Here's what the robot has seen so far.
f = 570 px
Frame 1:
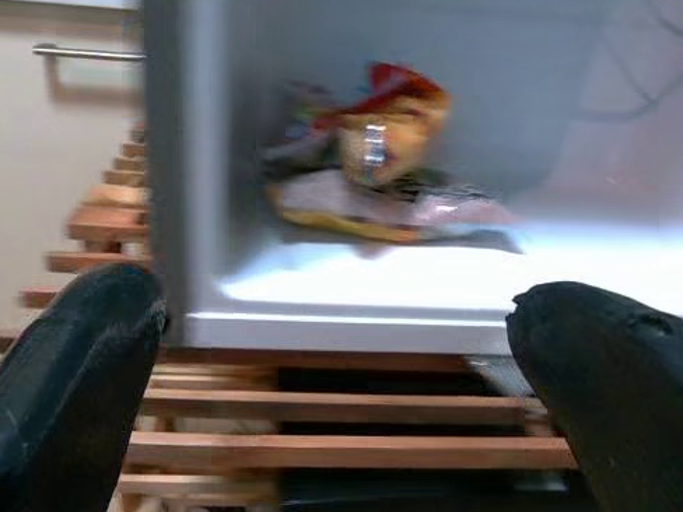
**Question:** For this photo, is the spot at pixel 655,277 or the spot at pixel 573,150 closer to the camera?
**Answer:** The spot at pixel 655,277

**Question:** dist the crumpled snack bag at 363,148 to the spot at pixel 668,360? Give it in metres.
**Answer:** Approximately 0.262 m

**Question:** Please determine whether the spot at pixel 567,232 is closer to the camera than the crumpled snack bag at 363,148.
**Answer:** No

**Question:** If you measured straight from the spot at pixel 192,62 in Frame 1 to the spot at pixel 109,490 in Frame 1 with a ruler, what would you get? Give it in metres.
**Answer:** Approximately 0.214 m

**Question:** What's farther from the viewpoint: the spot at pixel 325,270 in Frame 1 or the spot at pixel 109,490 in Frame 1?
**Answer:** The spot at pixel 325,270 in Frame 1

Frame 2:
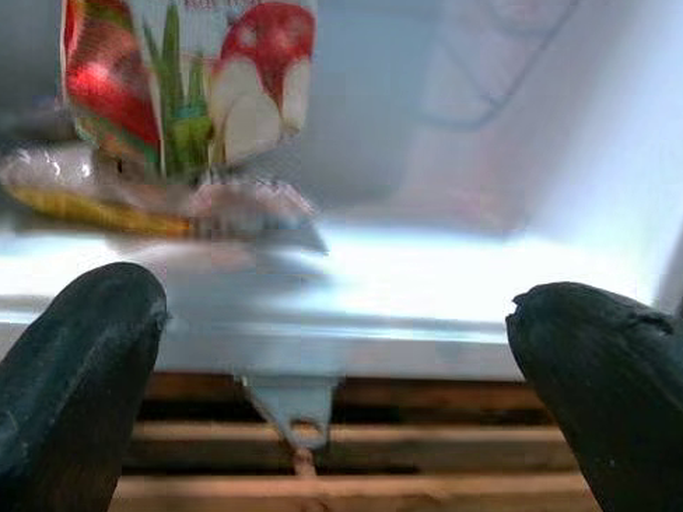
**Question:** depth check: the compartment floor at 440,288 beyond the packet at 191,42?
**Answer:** Yes

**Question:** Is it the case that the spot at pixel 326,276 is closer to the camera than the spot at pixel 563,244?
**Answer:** Yes

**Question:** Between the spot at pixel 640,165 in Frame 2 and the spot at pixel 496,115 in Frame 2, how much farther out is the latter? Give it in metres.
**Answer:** Approximately 0.131 m

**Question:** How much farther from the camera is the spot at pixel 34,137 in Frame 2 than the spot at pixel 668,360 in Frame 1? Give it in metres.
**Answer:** 0.213 m

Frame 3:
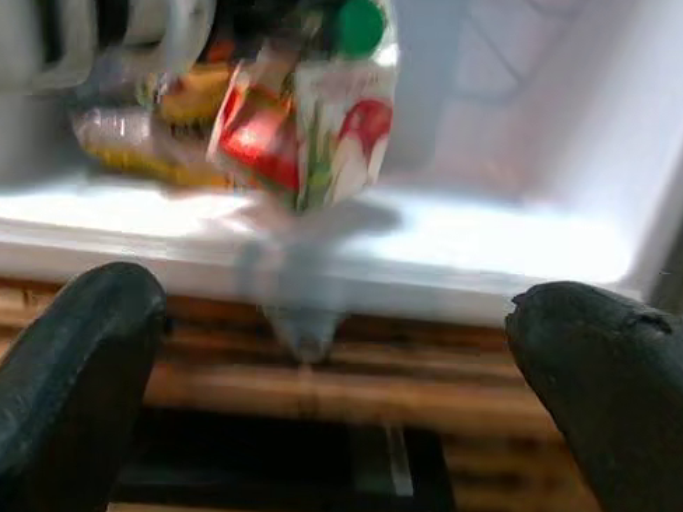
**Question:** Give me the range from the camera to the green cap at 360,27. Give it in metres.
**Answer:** Approximately 0.258 m

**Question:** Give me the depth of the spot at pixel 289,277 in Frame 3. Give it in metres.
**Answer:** Approximately 0.294 m

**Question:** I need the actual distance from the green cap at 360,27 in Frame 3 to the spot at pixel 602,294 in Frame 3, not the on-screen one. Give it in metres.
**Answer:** Approximately 0.206 m

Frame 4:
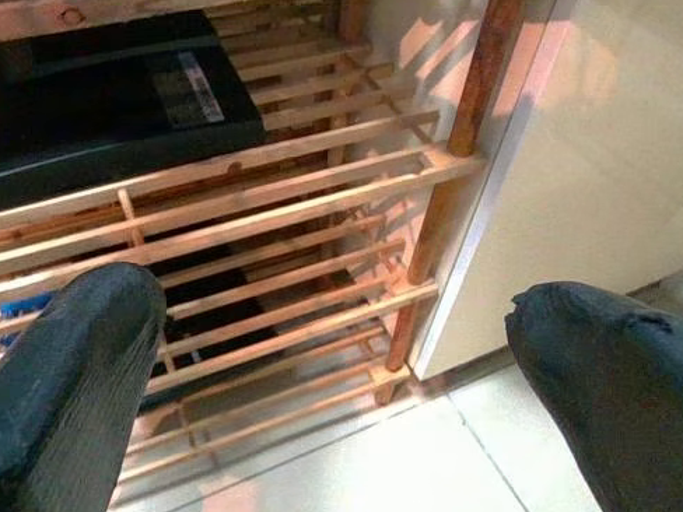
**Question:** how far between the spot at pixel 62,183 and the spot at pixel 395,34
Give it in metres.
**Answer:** Approximately 0.337 m

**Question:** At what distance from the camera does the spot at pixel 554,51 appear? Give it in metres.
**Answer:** Approximately 0.429 m

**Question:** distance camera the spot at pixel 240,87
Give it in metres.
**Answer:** Approximately 0.471 m

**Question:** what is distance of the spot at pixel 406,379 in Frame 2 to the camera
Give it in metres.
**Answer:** Approximately 0.284 m

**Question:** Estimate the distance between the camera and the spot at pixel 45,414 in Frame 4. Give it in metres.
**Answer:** Approximately 0.059 m

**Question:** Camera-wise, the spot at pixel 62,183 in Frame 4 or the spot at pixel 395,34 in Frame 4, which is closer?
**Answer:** The spot at pixel 62,183 in Frame 4

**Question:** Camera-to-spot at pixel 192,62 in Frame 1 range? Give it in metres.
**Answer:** Approximately 0.252 m

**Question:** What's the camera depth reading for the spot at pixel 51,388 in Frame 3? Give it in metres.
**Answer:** Approximately 0.060 m

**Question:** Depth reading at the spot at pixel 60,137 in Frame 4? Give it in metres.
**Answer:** Approximately 0.403 m

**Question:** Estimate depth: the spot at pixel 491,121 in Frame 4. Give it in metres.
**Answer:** Approximately 0.500 m

